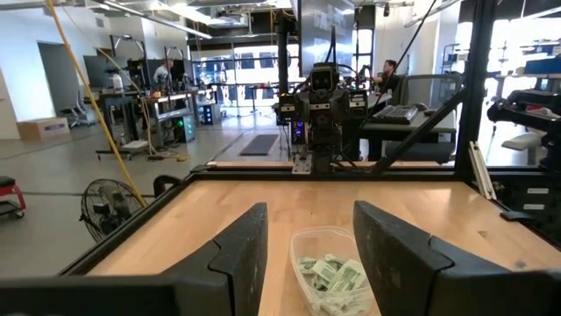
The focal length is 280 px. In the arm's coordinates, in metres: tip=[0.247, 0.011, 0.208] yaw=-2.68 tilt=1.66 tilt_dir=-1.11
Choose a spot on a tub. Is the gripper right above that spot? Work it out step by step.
Tub: pixel (330, 269)
Where the gripper would land: below the image
Offset right in the image ≈ 0.046 m
Offset up in the image ≈ 0.230 m
Image right, in the arm's axes = (cos(yaw), sin(yaw)) = (cos(-2.68), sin(-2.68)) = (-0.895, -0.445)
Image up, in the arm's axes = (-sin(yaw), cos(yaw)) = (0.445, -0.895)
Move = offset right × image right + offset up × image up = 0.046 × (-0.895, -0.445) + 0.230 × (0.445, -0.895) = (0.061, -0.226) m
Target = tip + move = (0.247, 0.011) + (0.061, -0.226) = (0.308, -0.215) m
Distance to move = √(0.061² + (-0.226)²) = 0.234 m
Lined up (within 0.02 m)? 0.234 ≥ 0.02, so no
